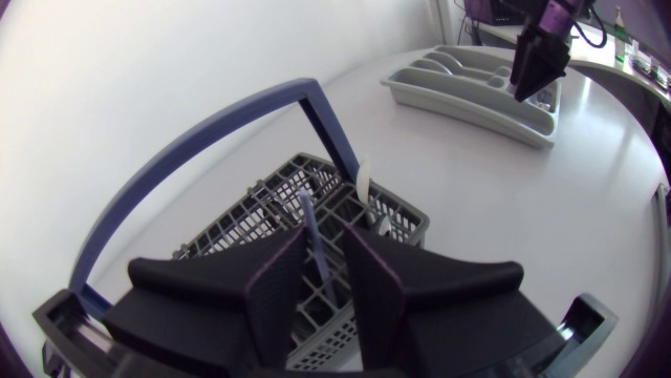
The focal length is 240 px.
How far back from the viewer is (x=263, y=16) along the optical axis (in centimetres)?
50.5

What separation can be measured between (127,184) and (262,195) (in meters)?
0.14

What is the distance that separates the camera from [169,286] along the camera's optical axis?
3.7 centimetres

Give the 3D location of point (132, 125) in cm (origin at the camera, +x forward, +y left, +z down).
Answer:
(39.1, 42.7, -10.1)

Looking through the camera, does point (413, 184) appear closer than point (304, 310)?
No

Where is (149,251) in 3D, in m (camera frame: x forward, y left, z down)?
(0.385, 0.377, 0.171)

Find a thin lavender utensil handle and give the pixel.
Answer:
(315, 242)

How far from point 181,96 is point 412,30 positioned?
98.5 centimetres

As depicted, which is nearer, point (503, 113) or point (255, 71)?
point (503, 113)

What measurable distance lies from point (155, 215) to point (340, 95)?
1.878 feet

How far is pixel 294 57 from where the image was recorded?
23.92 inches

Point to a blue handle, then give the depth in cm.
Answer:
[199, 147], 10.0 cm

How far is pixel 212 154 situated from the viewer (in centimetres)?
54.7

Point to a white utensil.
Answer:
(362, 184)

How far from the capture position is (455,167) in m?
0.30

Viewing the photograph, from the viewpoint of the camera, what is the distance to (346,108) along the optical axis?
0.53 meters

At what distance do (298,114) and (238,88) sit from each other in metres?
0.17

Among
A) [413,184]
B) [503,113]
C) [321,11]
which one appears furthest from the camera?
[321,11]

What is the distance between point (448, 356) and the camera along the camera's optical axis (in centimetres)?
2.7

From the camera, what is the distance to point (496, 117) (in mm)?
292
